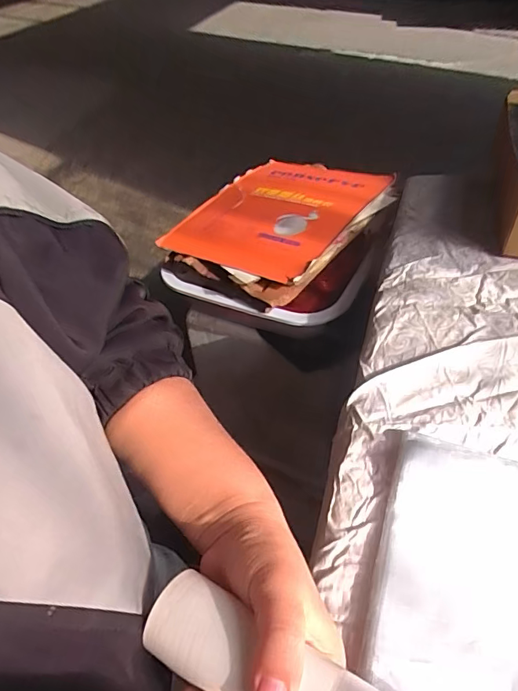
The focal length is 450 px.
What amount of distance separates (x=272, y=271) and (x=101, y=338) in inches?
13.22

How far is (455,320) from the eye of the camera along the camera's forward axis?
0.450m

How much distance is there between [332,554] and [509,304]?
1.037 ft

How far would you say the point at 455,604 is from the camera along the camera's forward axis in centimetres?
27.4

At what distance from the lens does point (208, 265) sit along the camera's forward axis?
0.609 metres

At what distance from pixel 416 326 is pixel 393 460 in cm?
16.2

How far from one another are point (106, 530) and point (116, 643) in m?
0.045

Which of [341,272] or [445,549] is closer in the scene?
[445,549]

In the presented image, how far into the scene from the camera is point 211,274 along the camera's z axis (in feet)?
2.005

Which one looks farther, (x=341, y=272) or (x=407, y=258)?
(x=341, y=272)

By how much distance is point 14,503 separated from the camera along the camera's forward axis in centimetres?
17.2

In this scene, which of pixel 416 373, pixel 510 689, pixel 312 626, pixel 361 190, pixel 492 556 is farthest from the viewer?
pixel 361 190

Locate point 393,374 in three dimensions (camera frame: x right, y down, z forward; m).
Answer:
(0.121, 0.026, 0.406)

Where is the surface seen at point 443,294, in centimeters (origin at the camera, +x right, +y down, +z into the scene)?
(19.6, -5.5, 48.0)

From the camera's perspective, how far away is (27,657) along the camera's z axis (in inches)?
6.32

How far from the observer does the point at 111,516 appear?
204 mm

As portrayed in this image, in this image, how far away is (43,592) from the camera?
0.171 m

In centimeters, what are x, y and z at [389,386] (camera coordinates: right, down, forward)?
(11.5, 3.7, 39.9)

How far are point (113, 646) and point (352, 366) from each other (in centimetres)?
45.9

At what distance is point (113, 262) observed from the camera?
25.4cm

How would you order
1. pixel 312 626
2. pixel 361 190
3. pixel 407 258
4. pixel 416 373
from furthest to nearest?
pixel 361 190 → pixel 407 258 → pixel 416 373 → pixel 312 626

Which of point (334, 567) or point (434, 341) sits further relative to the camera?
point (434, 341)

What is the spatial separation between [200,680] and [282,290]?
43.1cm
